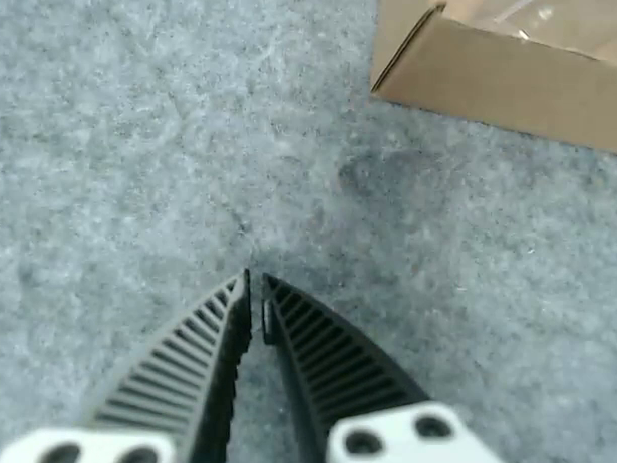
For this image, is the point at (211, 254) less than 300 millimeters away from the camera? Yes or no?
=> yes
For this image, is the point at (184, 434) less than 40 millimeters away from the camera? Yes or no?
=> no
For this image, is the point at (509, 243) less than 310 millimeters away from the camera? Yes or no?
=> yes
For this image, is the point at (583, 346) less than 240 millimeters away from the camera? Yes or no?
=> yes
